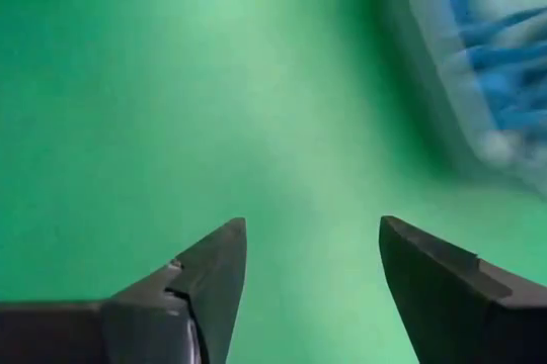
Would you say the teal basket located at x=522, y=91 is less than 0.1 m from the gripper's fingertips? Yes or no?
No

